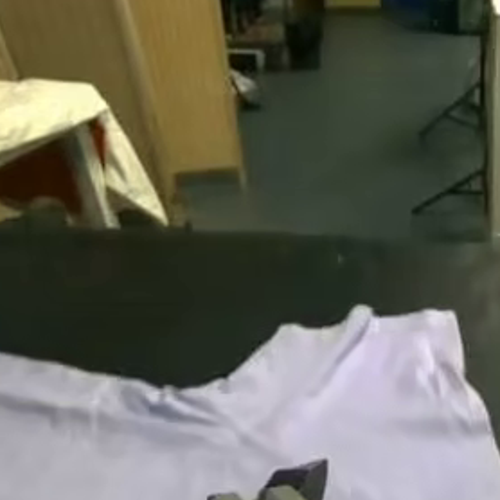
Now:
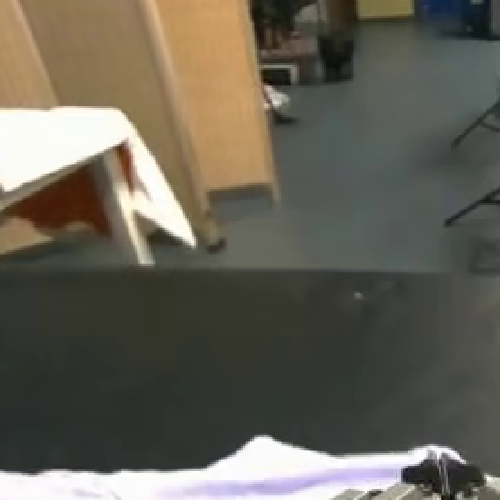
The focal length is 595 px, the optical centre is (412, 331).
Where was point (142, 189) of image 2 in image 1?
[115, 165]
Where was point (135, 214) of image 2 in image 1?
[107, 190]
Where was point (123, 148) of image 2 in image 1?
[96, 122]
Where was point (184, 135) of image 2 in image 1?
[150, 116]
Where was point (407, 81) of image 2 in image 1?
[374, 73]
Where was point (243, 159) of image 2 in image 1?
[210, 143]
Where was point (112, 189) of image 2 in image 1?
[84, 164]
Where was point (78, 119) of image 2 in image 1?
[49, 91]
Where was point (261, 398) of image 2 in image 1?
[255, 342]
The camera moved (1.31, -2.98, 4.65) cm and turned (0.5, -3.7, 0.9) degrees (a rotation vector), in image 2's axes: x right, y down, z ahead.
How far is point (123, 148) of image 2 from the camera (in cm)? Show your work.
Same point in image 1: (96, 122)
Lens distortion: small
With the camera's turn undone = (96, 122) rotated by (-0.5, 3.7, -0.9) degrees = (141, 139)
Parallax in x = 141 - 123 = 18 px
Pixels from centre = 141 - 412 = -271 px
Depth = (focal length * move right - pixels from centre * move ahead) / parallax = (595 * 1.31 - (-271) * 4.65) / 18 = (779.45 - (-1260.15)) / 18 = 2039.6 / 18 = 113.3 cm
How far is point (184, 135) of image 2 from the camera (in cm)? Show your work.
Same point in image 1: (150, 116)
Lens distortion: small
With the camera's turn undone = (150, 116) rotated by (-0.5, 3.7, -0.9) degrees = (192, 131)
Parallax in x = 192 - 184 = 8 px, too small to triangulate
Depth: about 213.1 cm
